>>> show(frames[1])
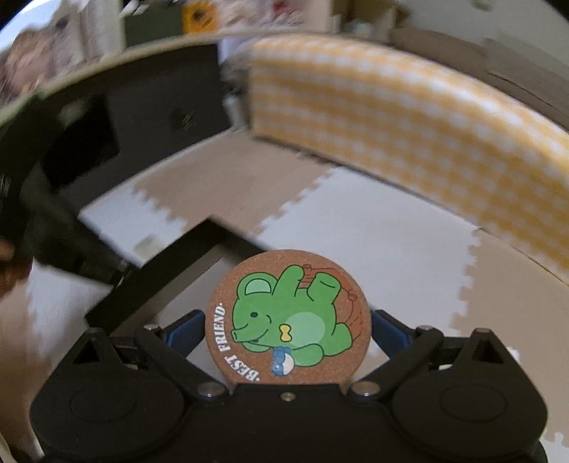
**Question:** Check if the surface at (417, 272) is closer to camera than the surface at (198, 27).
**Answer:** Yep.

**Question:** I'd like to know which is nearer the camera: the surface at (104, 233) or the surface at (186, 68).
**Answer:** The surface at (104, 233).

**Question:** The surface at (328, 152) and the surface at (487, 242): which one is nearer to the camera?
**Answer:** The surface at (487, 242).

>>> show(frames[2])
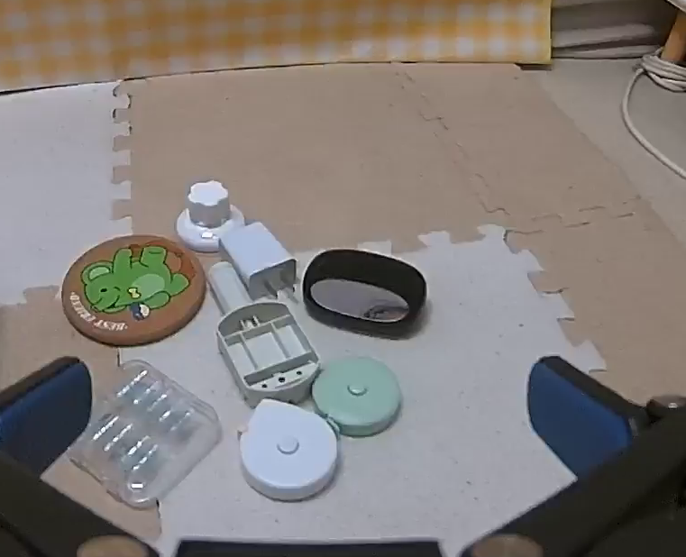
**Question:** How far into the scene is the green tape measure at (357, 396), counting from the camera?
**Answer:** 381 millimetres.

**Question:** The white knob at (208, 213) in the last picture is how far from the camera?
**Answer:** 467 millimetres.

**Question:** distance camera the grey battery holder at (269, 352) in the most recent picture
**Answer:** 393 millimetres.

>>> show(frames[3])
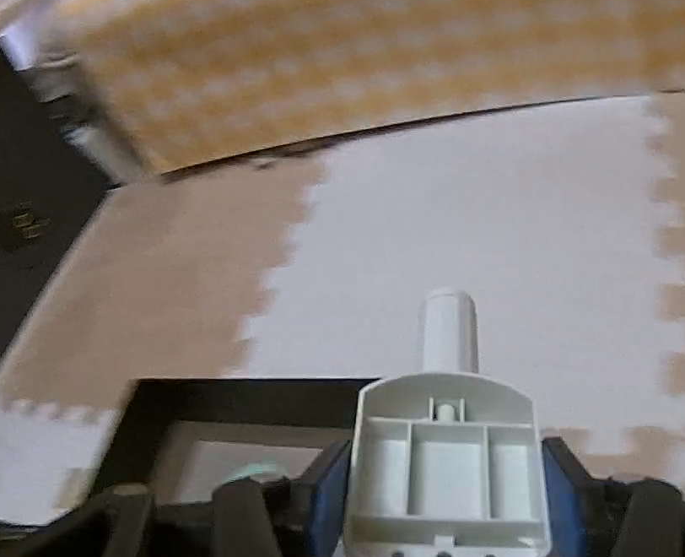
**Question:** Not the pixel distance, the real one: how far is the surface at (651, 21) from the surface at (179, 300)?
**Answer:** 427 millimetres.

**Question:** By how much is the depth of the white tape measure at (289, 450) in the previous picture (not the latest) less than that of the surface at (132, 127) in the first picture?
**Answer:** 75 millimetres.

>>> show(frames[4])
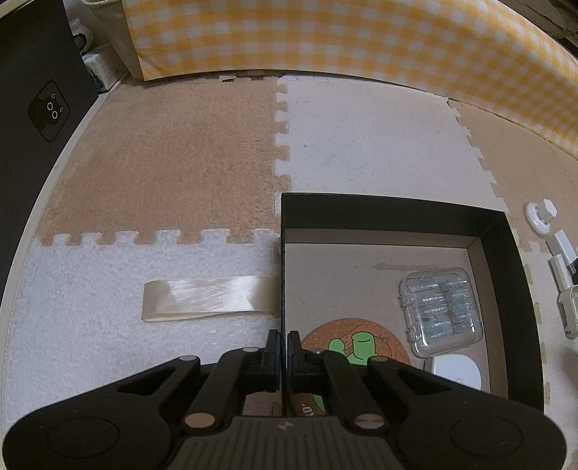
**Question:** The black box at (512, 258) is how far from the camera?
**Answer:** 191 millimetres.

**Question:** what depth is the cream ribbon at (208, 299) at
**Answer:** 219 millimetres.

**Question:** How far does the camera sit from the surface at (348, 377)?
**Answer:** 78 millimetres.

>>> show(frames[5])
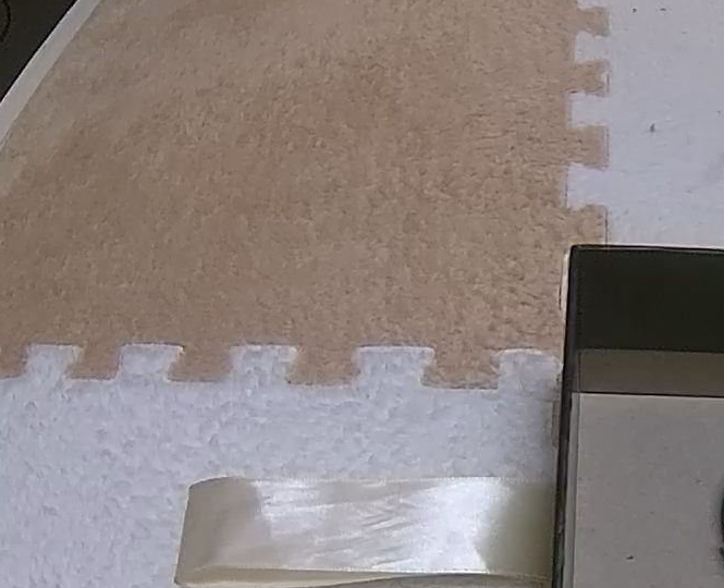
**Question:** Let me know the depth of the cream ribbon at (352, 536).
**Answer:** 225 millimetres.

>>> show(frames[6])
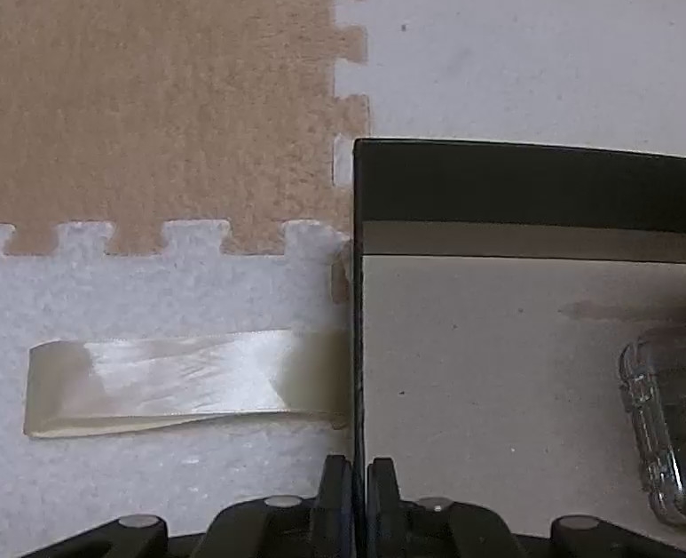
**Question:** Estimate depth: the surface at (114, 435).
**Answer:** 218 millimetres.

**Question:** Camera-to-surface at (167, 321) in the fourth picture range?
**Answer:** 213 millimetres.

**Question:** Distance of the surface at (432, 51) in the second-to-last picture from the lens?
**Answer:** 375 millimetres.

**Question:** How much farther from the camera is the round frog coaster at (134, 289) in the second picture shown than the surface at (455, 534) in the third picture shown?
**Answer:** 313 millimetres.

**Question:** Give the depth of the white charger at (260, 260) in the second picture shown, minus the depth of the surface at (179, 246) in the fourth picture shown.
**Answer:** 193 millimetres.

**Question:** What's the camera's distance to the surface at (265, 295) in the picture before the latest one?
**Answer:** 301 millimetres.

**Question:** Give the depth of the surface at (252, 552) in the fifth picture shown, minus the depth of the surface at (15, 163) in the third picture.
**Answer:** -394 millimetres.

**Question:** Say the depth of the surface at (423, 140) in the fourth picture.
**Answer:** 346 millimetres.

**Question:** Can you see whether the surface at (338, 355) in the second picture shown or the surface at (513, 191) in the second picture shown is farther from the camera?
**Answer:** The surface at (513, 191) in the second picture shown.

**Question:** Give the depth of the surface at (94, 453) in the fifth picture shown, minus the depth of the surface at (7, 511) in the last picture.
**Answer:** 71 millimetres.

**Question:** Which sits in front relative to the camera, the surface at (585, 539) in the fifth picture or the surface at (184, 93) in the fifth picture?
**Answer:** The surface at (585, 539) in the fifth picture.

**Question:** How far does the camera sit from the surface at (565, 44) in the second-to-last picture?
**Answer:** 362 millimetres.

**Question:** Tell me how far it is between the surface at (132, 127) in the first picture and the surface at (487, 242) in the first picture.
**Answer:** 687 millimetres.

